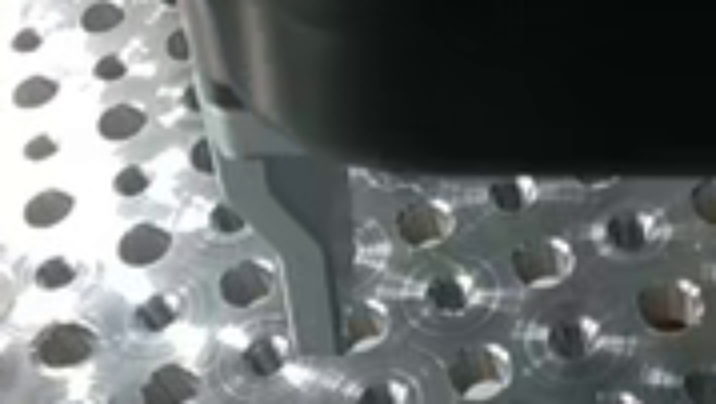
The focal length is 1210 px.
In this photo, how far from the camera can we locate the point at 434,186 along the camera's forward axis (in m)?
0.190

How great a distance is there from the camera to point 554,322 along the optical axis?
0.170m

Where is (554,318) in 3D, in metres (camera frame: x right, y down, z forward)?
(0.028, 0.016, 0.171)

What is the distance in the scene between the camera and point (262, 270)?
18.9 cm

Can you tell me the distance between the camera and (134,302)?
0.190 meters

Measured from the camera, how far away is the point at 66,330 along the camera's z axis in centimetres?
19.0

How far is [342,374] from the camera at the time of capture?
0.174 meters

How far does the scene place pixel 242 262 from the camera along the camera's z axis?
19.0 cm

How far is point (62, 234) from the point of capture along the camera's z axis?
0.665 ft

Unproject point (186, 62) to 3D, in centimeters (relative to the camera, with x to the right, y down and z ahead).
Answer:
(-3.0, -2.5, 22.2)

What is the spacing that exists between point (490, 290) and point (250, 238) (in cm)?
4.1

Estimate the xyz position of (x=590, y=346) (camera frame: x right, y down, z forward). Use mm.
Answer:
(32, 20, 167)

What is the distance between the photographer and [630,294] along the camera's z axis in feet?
0.558

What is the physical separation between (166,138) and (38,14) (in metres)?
0.046
